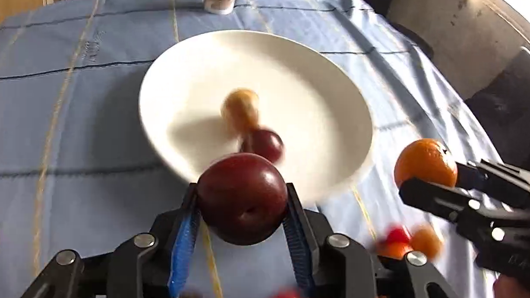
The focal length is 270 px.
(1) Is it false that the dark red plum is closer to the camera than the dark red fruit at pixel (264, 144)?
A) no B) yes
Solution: A
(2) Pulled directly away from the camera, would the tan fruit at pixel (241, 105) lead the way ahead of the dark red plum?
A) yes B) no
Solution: A
